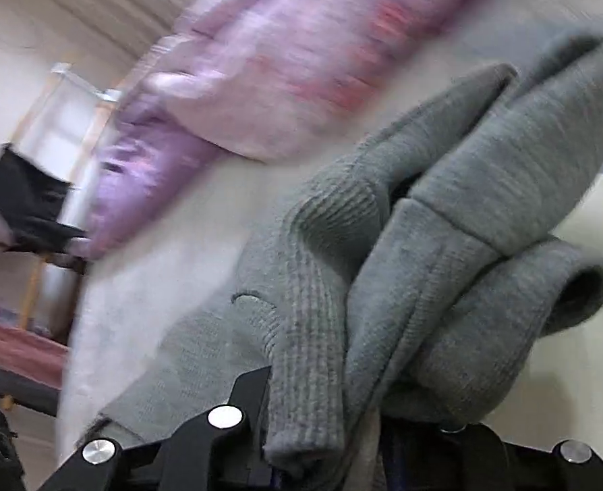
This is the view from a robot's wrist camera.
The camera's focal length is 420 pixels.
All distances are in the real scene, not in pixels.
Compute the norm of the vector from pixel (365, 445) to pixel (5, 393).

202.4 cm

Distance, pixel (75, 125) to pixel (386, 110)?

287.5 cm

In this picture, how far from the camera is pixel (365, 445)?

7.9 cm

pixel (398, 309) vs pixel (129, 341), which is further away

pixel (129, 341)

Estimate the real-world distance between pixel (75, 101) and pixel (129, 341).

265.0 cm

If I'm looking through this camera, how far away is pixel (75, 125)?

272.3 cm

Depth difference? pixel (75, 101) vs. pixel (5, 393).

133.9 cm

